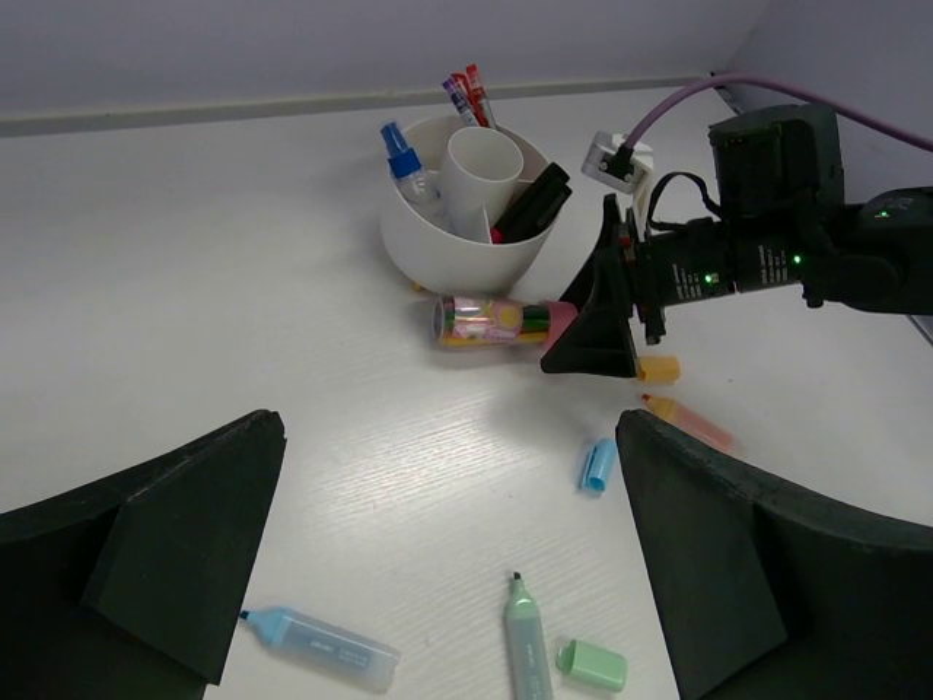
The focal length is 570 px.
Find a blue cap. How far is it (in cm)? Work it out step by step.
Location: (403, 159)
Edge pixels: (385, 124), (409, 174)
Apparent span = sqrt((409 - 385)^2 + (174 - 124)^2) = 55 px
Real span ≈ 4.0 cm
Distance = focal length * real span / apparent span = 570 * 4.0 / 55 = 41.5 cm
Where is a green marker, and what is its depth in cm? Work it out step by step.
Location: (522, 619)
Edge pixels: (507, 639), (543, 634)
Apparent span = sqrt((543 - 507)^2 + (639 - 634)^2) = 36 px
Real span ≈ 2.5 cm
Distance = focal length * real span / apparent span = 570 * 2.5 / 36 = 39.6 cm
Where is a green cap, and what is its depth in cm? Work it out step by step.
Location: (591, 664)
Edge pixels: (559, 654), (625, 676)
Apparent span = sqrt((625 - 559)^2 + (676 - 654)^2) = 70 px
Real span ≈ 4.6 cm
Distance = focal length * real span / apparent span = 570 * 4.6 / 70 = 37.5 cm
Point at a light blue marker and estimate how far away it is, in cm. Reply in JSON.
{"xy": [289, 633], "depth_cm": 34.6}
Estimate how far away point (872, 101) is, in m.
0.71
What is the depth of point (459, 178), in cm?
44.1
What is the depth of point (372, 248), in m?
0.52
